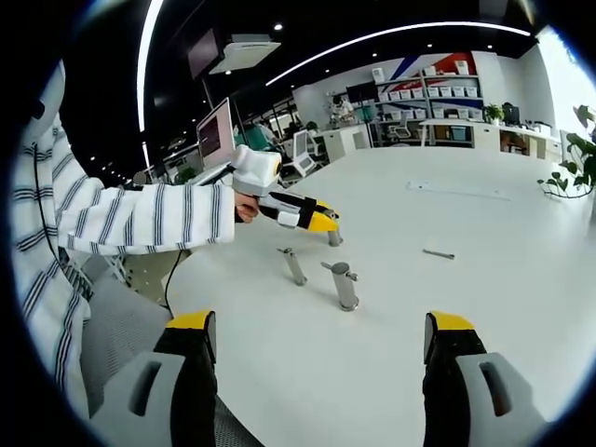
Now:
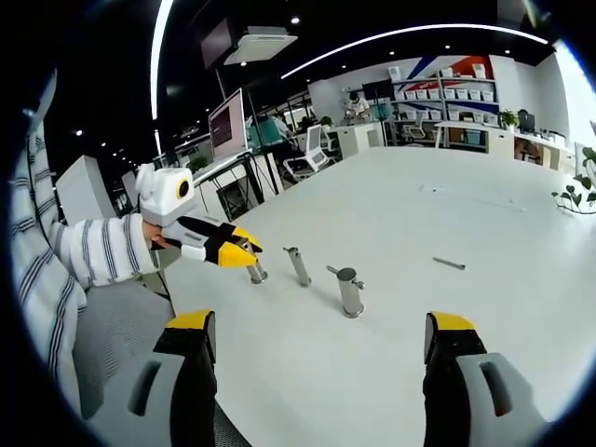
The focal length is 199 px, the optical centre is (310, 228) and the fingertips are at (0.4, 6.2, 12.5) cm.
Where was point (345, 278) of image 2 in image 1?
[339, 272]
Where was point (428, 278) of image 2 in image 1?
[418, 270]
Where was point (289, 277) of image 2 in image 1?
[284, 276]
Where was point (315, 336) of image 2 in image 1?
[313, 331]
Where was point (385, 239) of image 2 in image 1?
[375, 235]
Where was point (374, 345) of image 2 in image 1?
[371, 335]
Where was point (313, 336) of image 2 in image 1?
[311, 331]
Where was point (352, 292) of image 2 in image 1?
[347, 286]
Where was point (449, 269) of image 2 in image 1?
[438, 260]
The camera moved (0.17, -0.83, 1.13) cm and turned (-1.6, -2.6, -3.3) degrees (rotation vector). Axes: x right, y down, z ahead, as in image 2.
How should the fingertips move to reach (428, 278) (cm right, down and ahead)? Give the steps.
In image 1: (418, 270)
Lens distortion: too large to triangulate
Depth: about 22.4 cm
Right of the camera: about 15.7 cm
Down from the camera: about 6.7 cm
Offset = (right, down, depth) - fingertips = (15.7, 6.7, 22.4) - (0.4, 6.2, 12.5) = (15.3, 0.5, 9.9) cm
Between the fingers? no
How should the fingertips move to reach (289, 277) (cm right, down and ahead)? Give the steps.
In image 1: (284, 276)
Lens distortion: small
With the camera's turn undone = (284, 276) rotated by (1.6, 2.6, 3.3) degrees = (291, 269)
Disparity in y = 269 - 277 = -8 px, too small to triangulate
Depth: about 30.5 cm
Right of the camera: about -3.4 cm
Down from the camera: about 7.6 cm
Offset = (right, down, depth) - fingertips = (-3.4, 7.6, 30.5) - (0.4, 6.2, 12.5) = (-3.8, 1.4, 18.0) cm
Between the fingers? no
